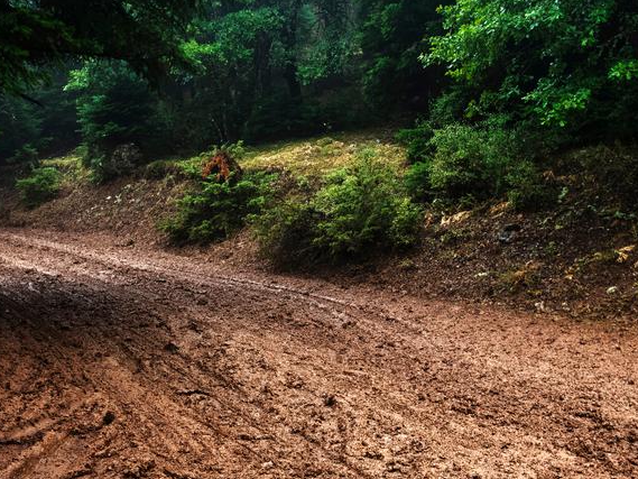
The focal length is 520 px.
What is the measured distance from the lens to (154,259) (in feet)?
36.2

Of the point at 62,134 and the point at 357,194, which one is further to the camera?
the point at 62,134

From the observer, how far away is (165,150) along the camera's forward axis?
17207 millimetres

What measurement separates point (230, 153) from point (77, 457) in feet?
36.5

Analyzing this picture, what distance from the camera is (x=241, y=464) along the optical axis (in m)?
3.49

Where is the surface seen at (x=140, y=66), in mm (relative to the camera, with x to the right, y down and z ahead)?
(-2852, -2723, 7801)

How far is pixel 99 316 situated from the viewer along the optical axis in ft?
21.6

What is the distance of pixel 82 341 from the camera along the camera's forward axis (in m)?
5.60

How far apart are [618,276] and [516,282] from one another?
115 cm

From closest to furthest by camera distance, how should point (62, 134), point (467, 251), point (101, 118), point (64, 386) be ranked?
1. point (64, 386)
2. point (467, 251)
3. point (101, 118)
4. point (62, 134)

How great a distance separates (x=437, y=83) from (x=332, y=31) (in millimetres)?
6652

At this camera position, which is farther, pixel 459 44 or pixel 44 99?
pixel 44 99

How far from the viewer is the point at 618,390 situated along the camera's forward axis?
16.7 ft

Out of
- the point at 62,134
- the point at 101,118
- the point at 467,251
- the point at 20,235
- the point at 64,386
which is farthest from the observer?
the point at 62,134

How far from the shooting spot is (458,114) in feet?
43.6

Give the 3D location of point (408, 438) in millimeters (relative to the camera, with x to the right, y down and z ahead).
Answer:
(621, 1488, 4058)

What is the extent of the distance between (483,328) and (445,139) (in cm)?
495

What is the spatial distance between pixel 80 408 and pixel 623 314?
615cm

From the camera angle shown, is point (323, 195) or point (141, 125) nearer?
point (323, 195)

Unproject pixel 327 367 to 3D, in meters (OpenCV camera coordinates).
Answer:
(0.04, 1.30, 5.37)

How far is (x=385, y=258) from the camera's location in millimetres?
9334

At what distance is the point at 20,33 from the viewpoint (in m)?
5.63

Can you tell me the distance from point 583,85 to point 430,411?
623cm
